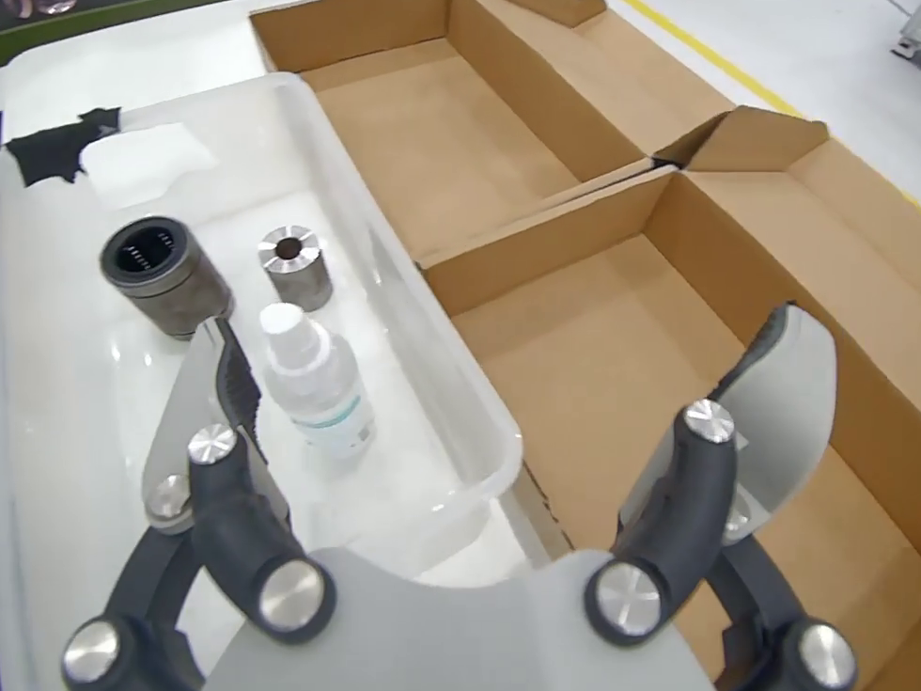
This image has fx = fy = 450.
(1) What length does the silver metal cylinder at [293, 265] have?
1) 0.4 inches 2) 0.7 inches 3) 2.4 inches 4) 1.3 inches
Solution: 3)
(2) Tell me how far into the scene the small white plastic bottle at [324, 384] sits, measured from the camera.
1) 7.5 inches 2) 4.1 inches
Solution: 1)
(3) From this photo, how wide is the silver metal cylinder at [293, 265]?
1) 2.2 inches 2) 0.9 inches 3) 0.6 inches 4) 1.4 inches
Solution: 4)
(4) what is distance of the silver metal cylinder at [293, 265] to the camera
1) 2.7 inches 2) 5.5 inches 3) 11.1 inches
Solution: 3)
